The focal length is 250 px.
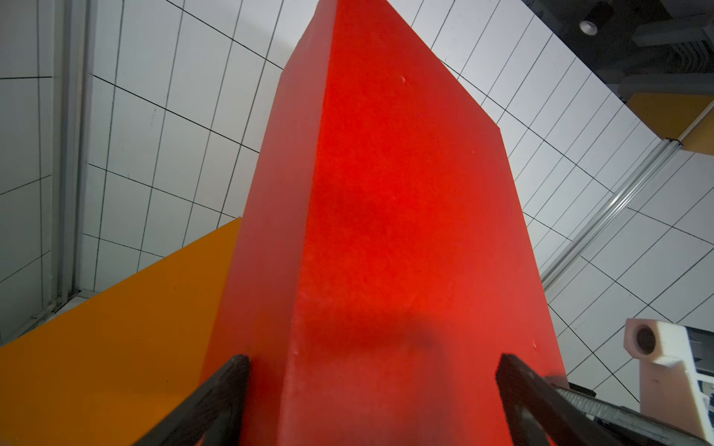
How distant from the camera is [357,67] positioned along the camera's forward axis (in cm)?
14.4

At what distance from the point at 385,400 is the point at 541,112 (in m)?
0.704

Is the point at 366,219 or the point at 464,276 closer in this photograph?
the point at 366,219

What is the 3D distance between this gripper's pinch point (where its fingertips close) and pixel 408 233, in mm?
59

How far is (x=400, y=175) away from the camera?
0.138 m

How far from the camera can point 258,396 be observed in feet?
0.249

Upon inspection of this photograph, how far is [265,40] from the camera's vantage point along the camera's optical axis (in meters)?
0.442

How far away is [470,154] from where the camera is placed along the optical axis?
0.719 ft

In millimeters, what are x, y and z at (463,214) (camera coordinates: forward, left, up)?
(172, -67, 6)

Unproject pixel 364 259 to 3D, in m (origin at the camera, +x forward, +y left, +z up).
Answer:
(0.099, 0.000, -0.013)

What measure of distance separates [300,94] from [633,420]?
0.899 ft

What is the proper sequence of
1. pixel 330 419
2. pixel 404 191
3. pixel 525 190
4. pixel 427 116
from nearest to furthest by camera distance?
pixel 330 419, pixel 404 191, pixel 427 116, pixel 525 190

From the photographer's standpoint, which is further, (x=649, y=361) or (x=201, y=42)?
(x=201, y=42)

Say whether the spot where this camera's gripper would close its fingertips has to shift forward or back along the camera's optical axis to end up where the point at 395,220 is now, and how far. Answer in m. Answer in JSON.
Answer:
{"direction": "forward", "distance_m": 0.026}

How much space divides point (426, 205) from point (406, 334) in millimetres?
70

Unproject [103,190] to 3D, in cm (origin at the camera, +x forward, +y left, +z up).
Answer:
(50.9, 53.5, 6.4)

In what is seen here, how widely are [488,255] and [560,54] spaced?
59.6 cm

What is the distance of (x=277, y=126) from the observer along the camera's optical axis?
0.167 m

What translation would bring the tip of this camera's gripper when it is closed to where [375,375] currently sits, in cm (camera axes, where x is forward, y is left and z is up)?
(-1.1, -0.3, 0.2)

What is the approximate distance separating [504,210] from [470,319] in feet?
0.438

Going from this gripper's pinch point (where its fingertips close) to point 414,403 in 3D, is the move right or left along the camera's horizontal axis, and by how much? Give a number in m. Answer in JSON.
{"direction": "right", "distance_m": 0.019}

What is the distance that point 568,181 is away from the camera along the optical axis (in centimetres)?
67.2

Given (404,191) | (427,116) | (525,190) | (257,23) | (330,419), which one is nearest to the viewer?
(330,419)

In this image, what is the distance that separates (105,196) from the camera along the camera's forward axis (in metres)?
0.514

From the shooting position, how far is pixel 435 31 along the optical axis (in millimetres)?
485

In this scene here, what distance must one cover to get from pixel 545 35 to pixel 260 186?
654 mm

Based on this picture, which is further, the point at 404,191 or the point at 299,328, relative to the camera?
the point at 404,191
